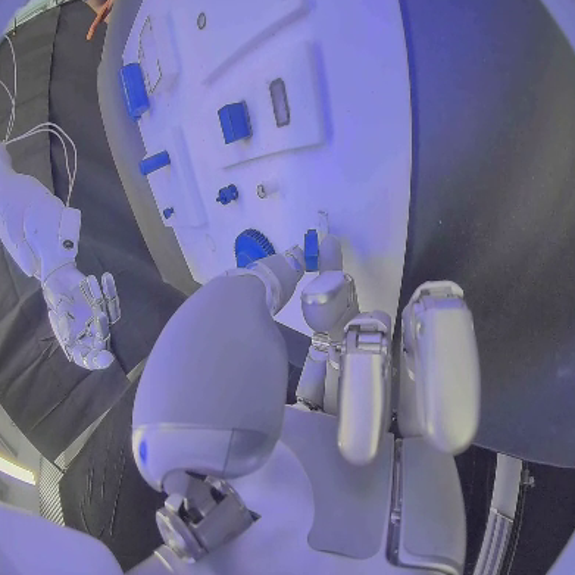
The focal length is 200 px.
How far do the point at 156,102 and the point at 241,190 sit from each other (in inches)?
7.21

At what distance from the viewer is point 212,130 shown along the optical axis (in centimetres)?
16.1

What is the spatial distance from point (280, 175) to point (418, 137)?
3.93 inches

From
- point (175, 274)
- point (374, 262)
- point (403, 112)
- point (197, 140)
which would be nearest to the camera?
point (403, 112)

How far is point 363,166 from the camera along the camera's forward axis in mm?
106

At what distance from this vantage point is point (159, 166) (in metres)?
0.203

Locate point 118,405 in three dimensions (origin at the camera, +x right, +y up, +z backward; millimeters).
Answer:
(-1014, -554, -851)

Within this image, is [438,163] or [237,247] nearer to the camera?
[438,163]

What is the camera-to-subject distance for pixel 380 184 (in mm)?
105

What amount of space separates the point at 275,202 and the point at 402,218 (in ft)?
0.331

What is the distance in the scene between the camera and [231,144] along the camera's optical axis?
0.152m

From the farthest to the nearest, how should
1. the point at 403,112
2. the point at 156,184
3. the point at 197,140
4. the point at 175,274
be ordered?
1. the point at 175,274
2. the point at 156,184
3. the point at 197,140
4. the point at 403,112

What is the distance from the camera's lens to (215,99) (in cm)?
14.1

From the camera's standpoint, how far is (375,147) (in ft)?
0.317

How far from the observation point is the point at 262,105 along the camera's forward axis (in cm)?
11.6

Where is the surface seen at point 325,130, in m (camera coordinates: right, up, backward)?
(0.024, 0.079, -0.108)

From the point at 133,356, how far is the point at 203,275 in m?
1.190

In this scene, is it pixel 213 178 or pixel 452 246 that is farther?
pixel 213 178

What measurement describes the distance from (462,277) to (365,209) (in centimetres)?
7.3

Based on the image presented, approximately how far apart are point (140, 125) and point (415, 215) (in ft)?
1.347

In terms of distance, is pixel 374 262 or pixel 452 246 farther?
pixel 374 262

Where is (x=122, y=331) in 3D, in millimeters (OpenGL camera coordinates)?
(-1057, -218, -1006)

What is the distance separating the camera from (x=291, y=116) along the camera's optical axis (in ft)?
0.358
